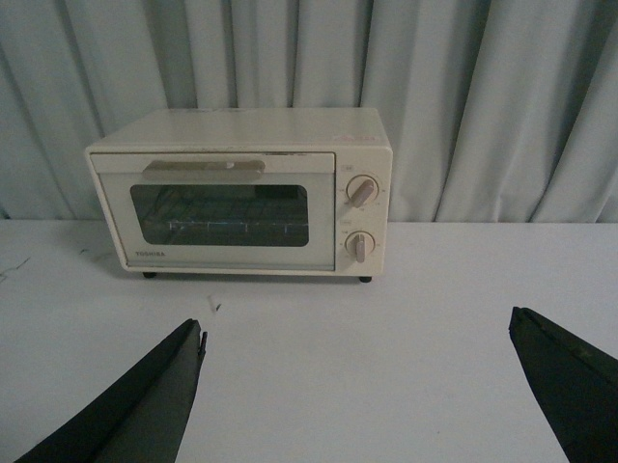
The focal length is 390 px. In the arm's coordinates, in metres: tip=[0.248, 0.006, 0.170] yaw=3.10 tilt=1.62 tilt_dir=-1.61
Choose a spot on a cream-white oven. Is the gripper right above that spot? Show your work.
Cream-white oven: at (252, 164)
Where the gripper would land: below the image
Gap right in the image ≈ -0.069 m
Gap up in the image ≈ 0.316 m
Image right, in the arm's axes = (cos(yaw), sin(yaw)) = (cos(3.10), sin(3.10)) = (-0.999, 0.042)
Image up, in the arm's axes = (-sin(yaw), cos(yaw)) = (-0.042, -0.999)
Move = gap right * image right + gap up * image up = -0.069 * (-0.999, 0.042) + 0.316 * (-0.042, -0.999) = (0.056, -0.319) m
Goal = tip + move = (0.248, 0.006) + (0.056, -0.319) = (0.304, -0.313) m
Length of the move = sqrt(0.056^2 + (-0.319)^2) = 0.324 m
Lined up (within 0.02 m)? 0.324 >= 0.02, so no
